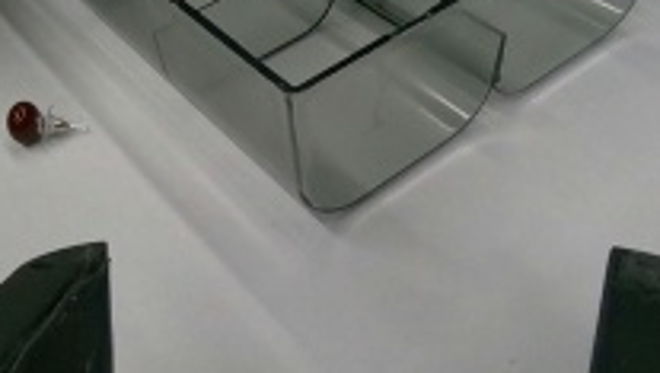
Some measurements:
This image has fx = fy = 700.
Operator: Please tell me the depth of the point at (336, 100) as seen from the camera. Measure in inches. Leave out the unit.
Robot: 5.6
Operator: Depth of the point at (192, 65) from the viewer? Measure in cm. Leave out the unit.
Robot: 17.3
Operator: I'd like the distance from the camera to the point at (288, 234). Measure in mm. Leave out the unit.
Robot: 164
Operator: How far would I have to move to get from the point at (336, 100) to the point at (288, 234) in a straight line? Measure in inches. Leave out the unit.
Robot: 1.5
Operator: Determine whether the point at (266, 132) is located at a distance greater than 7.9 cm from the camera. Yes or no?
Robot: Yes.
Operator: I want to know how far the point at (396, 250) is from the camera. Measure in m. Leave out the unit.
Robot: 0.160
